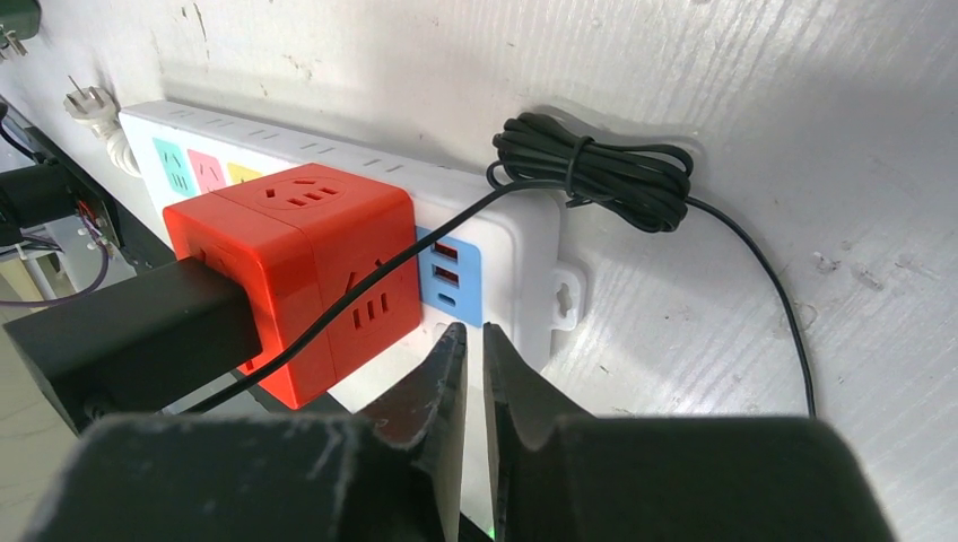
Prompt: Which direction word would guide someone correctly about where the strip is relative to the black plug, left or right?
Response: Right.

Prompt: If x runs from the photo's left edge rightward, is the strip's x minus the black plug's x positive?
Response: Yes.

